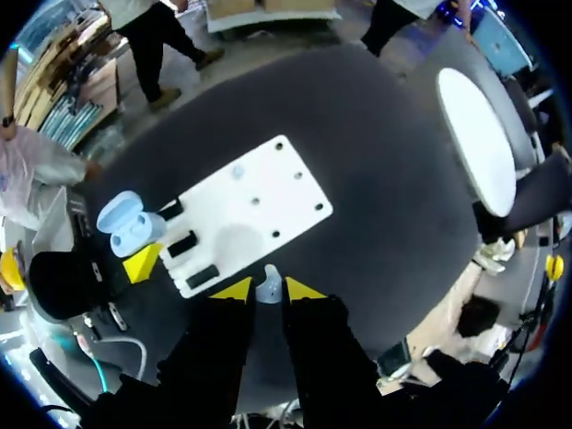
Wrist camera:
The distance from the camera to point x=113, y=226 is 11.0cm.
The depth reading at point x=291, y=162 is 31.3cm.
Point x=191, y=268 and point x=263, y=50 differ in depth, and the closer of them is point x=191, y=268.
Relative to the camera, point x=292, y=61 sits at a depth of 34.0cm.
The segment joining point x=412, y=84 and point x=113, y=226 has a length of 65.9cm.
